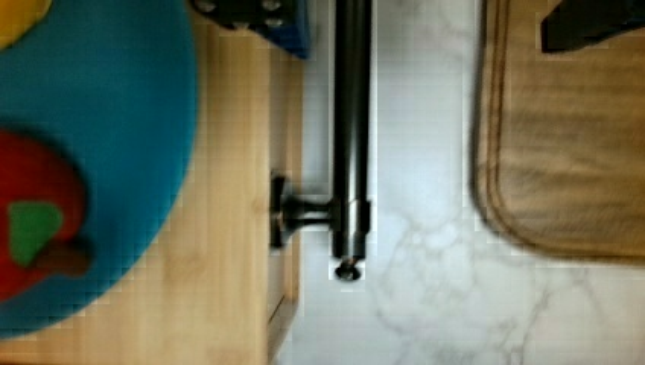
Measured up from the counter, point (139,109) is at 5.4 inches.
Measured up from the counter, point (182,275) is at 5.0 inches.
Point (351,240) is 3.6 inches above the counter.
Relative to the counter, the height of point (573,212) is 0.6 inches.
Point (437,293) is 0.0 inches above the counter.
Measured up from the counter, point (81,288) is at 5.9 inches.
